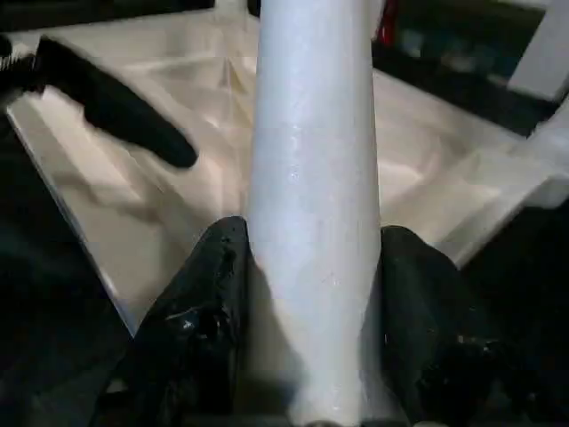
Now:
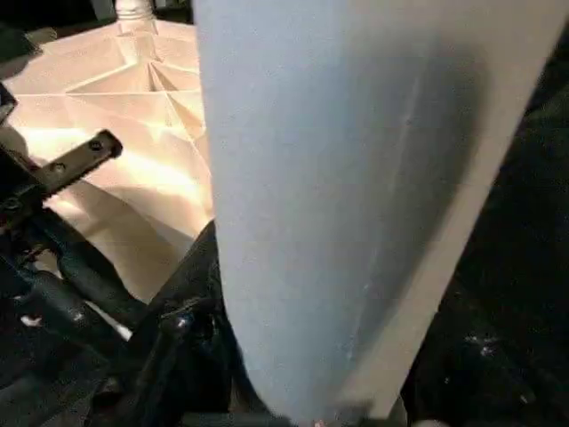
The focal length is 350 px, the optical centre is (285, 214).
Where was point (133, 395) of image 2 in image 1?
on the gripper
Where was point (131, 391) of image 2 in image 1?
on the gripper
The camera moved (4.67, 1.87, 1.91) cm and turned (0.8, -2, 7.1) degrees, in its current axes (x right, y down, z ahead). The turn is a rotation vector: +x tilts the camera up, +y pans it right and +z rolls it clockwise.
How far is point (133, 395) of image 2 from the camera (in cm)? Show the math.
Same point in image 1: it moves with the camera, so can't triangulate
Estimated depth ≈ 5.8 cm
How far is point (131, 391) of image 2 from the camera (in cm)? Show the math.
Same point in image 1: it moves with the camera, so can't triangulate
Estimated depth ≈ 5.9 cm
